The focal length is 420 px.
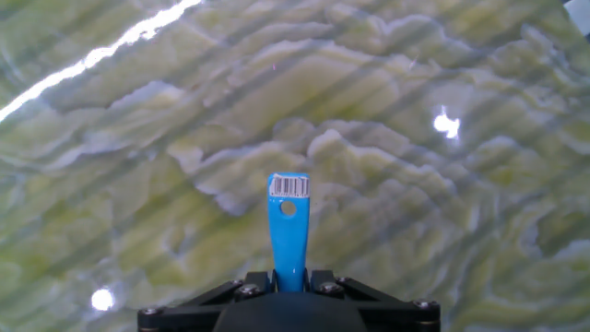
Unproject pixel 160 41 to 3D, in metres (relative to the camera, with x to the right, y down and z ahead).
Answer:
(-0.112, -0.098, 0.342)

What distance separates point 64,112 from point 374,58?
0.842 ft

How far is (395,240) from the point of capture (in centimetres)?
33.6

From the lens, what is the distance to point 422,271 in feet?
1.098

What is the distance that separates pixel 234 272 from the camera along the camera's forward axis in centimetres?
33.5

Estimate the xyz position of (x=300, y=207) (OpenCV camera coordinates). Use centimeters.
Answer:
(0.1, 1.7, 15.9)

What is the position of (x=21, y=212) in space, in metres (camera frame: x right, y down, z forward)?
(-0.222, 0.041, 0.337)

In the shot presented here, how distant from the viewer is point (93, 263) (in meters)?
0.335

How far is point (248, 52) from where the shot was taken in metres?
0.342

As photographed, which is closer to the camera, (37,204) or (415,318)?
(415,318)

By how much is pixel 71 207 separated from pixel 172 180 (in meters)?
0.084

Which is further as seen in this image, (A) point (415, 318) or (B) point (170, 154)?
(B) point (170, 154)

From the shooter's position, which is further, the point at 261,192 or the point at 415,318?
the point at 261,192

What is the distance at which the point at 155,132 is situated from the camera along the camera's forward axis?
34.0cm

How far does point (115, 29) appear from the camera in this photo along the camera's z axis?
1.123 ft

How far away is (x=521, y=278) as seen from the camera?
1.096ft

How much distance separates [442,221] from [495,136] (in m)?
0.082

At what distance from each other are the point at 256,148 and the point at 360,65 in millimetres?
109

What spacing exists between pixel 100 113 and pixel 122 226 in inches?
3.66

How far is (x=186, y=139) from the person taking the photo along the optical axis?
33.9cm

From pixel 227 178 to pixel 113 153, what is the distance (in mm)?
94
